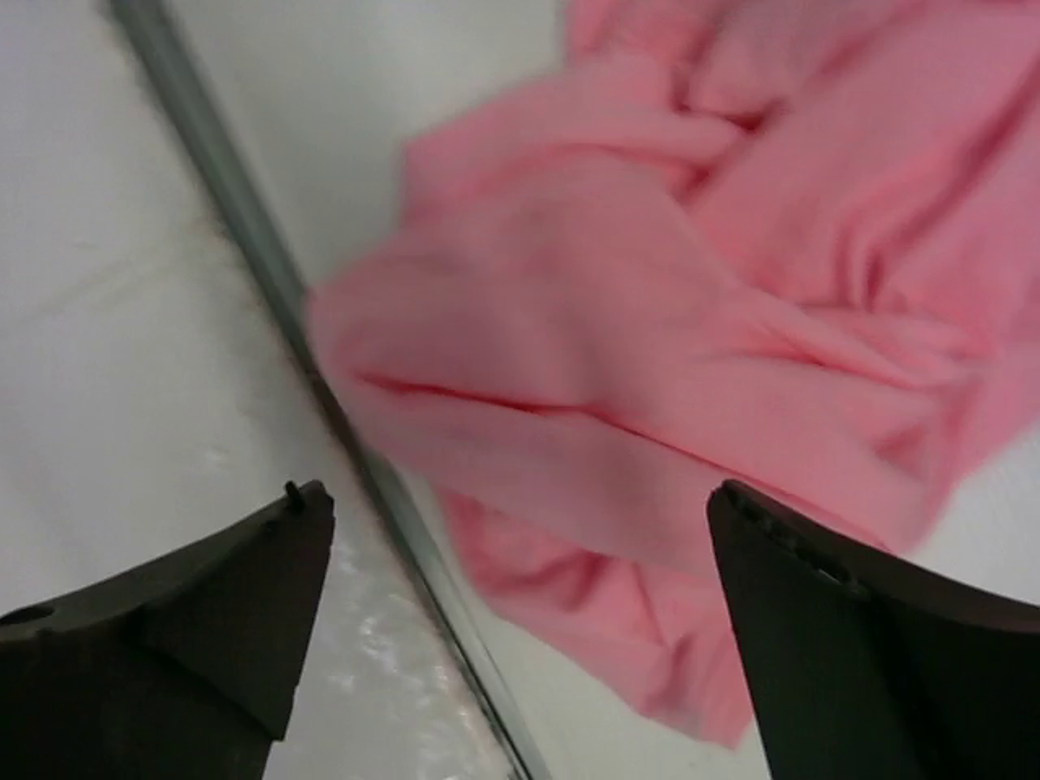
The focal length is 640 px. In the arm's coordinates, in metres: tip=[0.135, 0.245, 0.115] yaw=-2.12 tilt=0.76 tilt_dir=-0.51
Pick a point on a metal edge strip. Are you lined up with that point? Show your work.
Metal edge strip: at (147, 23)
Where the gripper would land if it went straight down: (531, 432)
Error right in the picture ~ -0.160 m
Error up in the picture ~ 0.171 m
Picture right, in the arm's axes = (cos(yaw), sin(yaw)) = (cos(-2.12), sin(-2.12)) = (-0.522, -0.853)
Picture up, in the arm's axes = (-sin(yaw), cos(yaw)) = (0.853, -0.522)
Move = error right * picture right + error up * picture up = -0.160 * (-0.522, -0.853) + 0.171 * (0.853, -0.522) = (0.229, 0.047) m
Goal = tip + move = (0.135, 0.245) + (0.229, 0.047) = (0.364, 0.292) m
Length of the move = sqrt(0.229**2 + 0.047**2) = 0.234 m
Lined up (within 0.02 m)? 0.234 >= 0.02, so no
